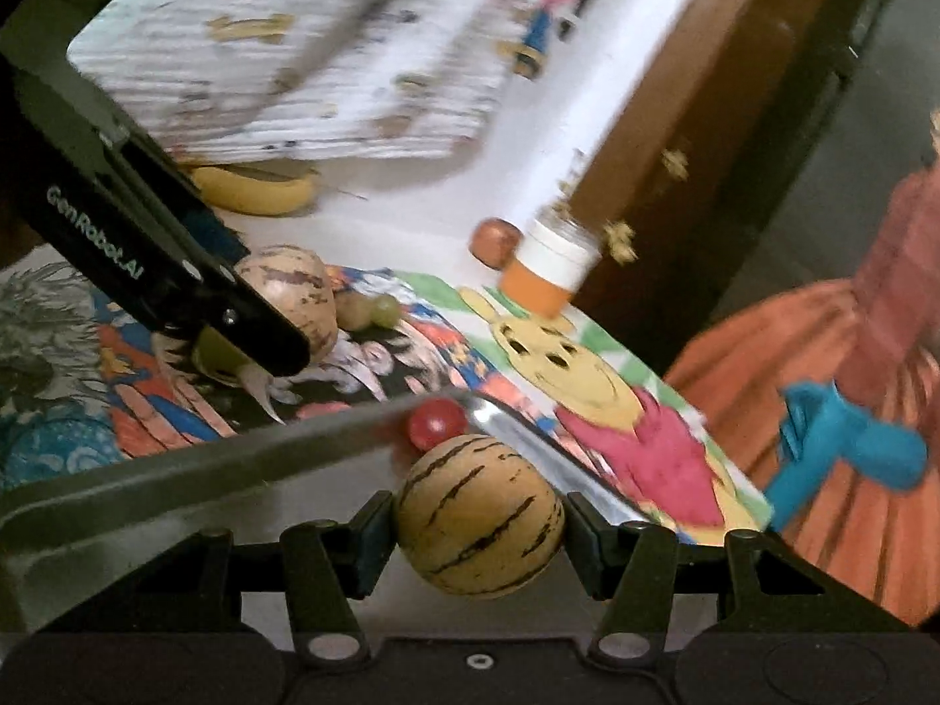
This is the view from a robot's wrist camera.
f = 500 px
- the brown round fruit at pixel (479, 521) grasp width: 43 millimeters
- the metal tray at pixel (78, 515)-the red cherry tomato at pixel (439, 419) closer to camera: The metal tray
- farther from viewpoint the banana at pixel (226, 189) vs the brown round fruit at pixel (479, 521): The banana
